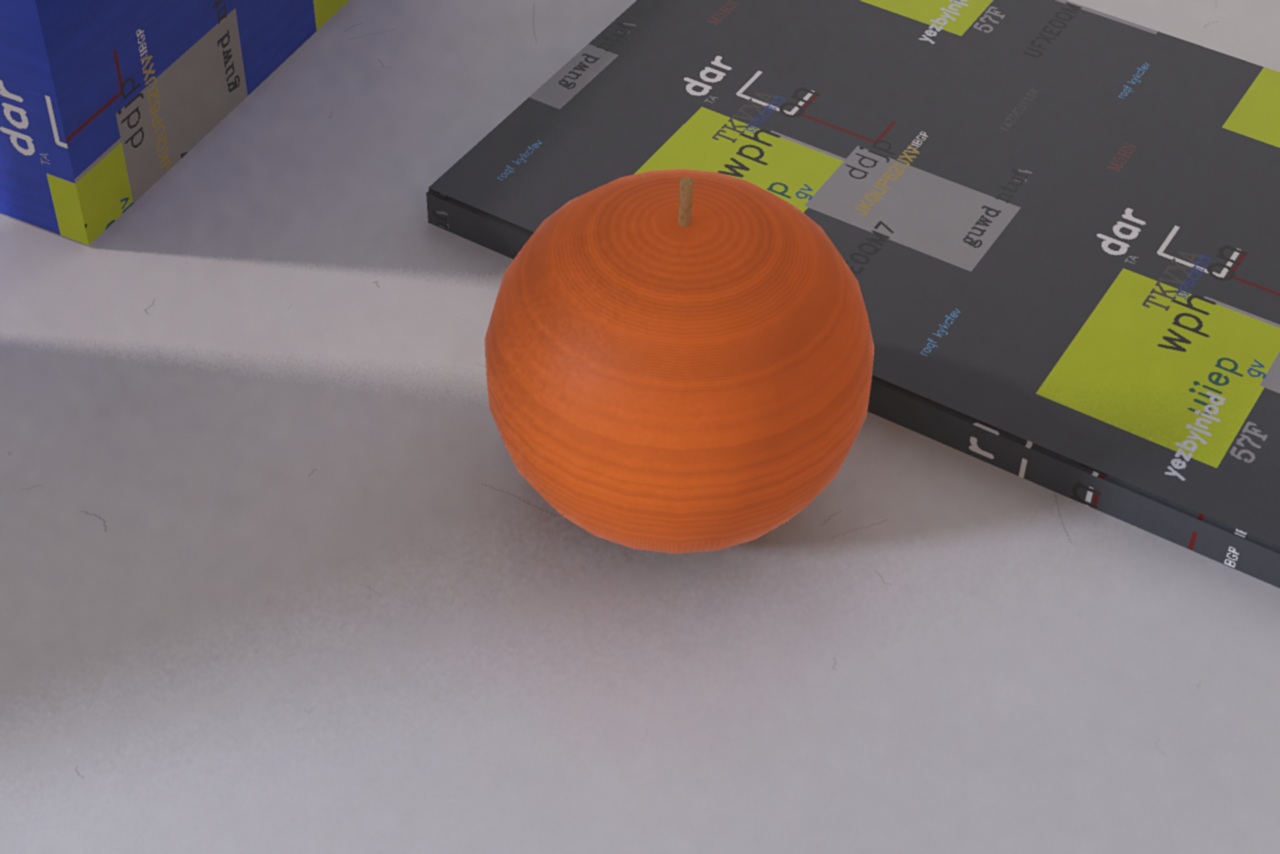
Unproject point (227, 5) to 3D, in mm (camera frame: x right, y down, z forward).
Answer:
(-104, -106, 526)

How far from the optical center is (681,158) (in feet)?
1.703

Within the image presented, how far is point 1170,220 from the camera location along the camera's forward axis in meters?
0.506

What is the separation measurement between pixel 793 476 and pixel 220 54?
21.3 cm

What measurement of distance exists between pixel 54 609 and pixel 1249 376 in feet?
0.866

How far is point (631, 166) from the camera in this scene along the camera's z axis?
20.33 inches

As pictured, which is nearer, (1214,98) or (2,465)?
(2,465)

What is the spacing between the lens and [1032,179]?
51.6 cm

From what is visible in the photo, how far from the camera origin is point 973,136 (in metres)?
0.528

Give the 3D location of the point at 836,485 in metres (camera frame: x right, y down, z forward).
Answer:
(0.043, 0.013, 0.456)

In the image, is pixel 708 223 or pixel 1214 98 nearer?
pixel 708 223

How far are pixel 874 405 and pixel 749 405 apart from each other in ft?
0.272

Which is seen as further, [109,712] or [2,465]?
[2,465]

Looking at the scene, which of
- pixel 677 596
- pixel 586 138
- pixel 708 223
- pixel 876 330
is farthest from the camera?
pixel 586 138

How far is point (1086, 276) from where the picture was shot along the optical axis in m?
0.490

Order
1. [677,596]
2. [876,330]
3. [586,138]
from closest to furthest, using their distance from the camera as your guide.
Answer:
1. [677,596]
2. [876,330]
3. [586,138]

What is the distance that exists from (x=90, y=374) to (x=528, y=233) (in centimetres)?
10.7

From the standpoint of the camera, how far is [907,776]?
40.2cm

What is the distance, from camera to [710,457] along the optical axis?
1.297 feet

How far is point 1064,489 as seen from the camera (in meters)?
0.454

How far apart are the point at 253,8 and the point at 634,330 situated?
198mm

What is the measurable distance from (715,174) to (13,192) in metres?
0.187

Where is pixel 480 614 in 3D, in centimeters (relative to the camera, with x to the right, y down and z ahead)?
(-3.3, 3.8, 42.8)
